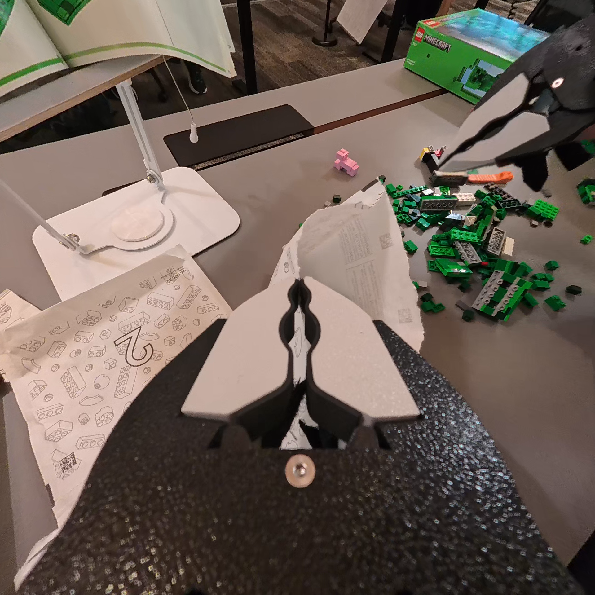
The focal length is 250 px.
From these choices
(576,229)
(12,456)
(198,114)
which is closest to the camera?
(12,456)

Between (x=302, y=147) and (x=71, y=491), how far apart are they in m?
0.514

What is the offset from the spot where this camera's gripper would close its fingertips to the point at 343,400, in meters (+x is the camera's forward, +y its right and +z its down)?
(-0.077, 0.012, 0.037)

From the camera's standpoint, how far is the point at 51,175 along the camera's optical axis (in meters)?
0.374

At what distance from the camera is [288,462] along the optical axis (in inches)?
2.00

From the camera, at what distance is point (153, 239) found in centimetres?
31.7

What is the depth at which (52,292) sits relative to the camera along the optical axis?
0.285 meters

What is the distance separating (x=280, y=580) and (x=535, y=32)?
0.937 m

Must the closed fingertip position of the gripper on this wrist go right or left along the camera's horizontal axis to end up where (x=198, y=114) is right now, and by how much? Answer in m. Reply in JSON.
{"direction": "left", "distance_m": 0.187}

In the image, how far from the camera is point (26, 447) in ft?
0.704

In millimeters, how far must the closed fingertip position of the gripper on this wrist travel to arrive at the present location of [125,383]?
212

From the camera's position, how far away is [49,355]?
9.69 inches

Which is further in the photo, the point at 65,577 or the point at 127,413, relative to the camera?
the point at 127,413

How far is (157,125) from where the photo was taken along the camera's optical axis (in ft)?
1.473

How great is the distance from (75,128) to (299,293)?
206.5cm

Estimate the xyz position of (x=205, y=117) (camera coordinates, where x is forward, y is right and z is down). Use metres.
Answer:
(0.467, -0.172, -0.337)

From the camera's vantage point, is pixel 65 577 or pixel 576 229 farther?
pixel 576 229

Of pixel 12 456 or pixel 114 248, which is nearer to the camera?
pixel 12 456

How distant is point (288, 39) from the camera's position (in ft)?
7.987

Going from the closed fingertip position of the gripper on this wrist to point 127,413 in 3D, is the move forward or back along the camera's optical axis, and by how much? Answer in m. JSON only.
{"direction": "back", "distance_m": 0.080}

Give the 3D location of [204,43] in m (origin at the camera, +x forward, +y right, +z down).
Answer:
(0.230, -0.086, -0.235)

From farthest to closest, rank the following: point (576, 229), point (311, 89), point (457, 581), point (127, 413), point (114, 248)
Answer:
point (311, 89) → point (576, 229) → point (114, 248) → point (127, 413) → point (457, 581)

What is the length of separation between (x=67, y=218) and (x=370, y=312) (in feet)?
1.341

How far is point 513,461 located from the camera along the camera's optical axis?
0.741 ft

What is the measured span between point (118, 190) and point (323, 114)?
1.287 ft

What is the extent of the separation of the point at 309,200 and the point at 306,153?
0.117 meters

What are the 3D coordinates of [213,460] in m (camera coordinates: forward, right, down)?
(0.051, -0.017, 0.033)
